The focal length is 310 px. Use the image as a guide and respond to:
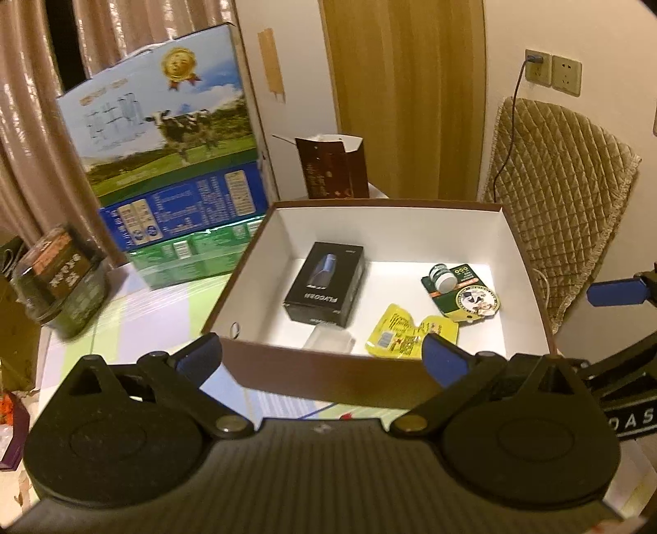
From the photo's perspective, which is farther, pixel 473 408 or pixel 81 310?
pixel 81 310

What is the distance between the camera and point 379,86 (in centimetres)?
58.8

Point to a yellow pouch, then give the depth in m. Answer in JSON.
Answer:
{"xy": [405, 331], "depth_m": 0.365}

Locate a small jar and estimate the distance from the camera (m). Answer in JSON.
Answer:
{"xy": [445, 279], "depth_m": 0.396}

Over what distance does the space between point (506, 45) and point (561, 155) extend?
34.0 cm

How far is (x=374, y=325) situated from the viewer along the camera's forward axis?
1.306 ft

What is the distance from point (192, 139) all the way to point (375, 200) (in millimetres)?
265

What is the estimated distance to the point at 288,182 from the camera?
1337 millimetres

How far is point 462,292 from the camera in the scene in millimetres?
408

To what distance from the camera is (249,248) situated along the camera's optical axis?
1.243 feet

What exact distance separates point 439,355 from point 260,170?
37.7 cm

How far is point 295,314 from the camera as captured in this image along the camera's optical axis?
1.332 feet

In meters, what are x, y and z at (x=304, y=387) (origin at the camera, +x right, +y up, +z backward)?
(-0.020, -0.135, -0.308)

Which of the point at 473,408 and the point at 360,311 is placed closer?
the point at 473,408

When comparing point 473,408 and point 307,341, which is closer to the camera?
point 473,408

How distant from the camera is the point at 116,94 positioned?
0.29 metres

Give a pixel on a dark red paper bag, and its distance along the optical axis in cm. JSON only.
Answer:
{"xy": [335, 166], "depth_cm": 50.2}

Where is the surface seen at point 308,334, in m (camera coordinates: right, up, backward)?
(-0.018, -0.098, -0.402)

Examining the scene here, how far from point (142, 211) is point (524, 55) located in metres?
0.93

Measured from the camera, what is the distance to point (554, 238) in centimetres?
61.9
